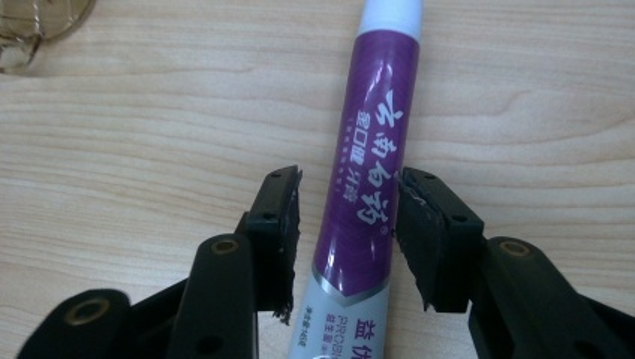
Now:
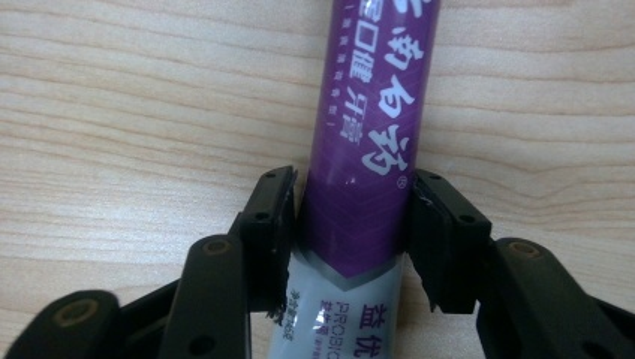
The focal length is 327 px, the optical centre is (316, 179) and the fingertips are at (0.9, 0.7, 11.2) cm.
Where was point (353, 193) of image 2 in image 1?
[350, 235]
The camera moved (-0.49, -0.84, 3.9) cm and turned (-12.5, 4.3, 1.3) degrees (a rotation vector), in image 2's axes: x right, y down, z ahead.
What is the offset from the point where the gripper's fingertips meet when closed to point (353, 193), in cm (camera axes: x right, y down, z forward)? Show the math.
Same point in image 1: (350, 235)
Lens distortion: small
Without the rotation = (350, 235) rotated by (12.5, -4.3, -1.3) degrees = (325, 162)
Disparity in y = 162 - 193 = -31 px
Pixels from centre = 162 - 179 = -17 px
Depth = (focal length * move down - pixels from centre * move ahead) / disparity = (327 * (-0.84) - (-17) * 3.9) / (-31) = (-274.68 - (-66.3)) / (-31) = -208.38 / (-31) = 6.7 cm
Right of the camera = (x - centre x) * depth / focal length = (353 - 316) * 6.7 / 327 = 0.8 cm
Down from the camera = (y - centre y) * depth / focal length = (193 - 179) * 6.7 / 327 = 0.3 cm
Offset = (right, down, depth) - fingertips = (0.8, 0.3, 6.7) - (0.9, 0.7, 11.2) = (-0.1, -0.4, -4.5) cm
Between the fingers? maybe
